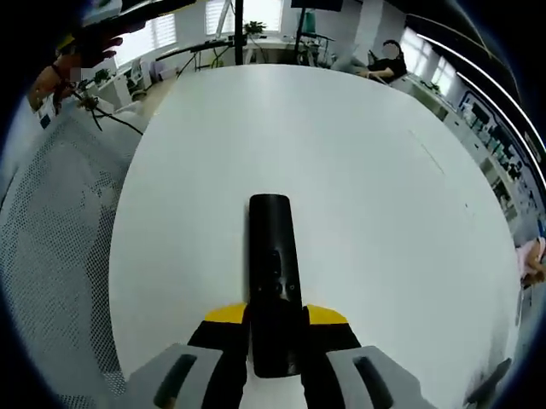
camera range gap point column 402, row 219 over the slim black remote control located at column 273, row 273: 6.7 cm
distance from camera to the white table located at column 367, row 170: 22.0 cm
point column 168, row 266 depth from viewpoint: 14.2 cm
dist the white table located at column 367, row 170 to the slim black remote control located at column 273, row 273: 19.4 cm
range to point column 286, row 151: 22.3 cm
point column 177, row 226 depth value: 16.2 cm
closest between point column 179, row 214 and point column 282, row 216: Point column 282, row 216
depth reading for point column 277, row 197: 14.9 cm
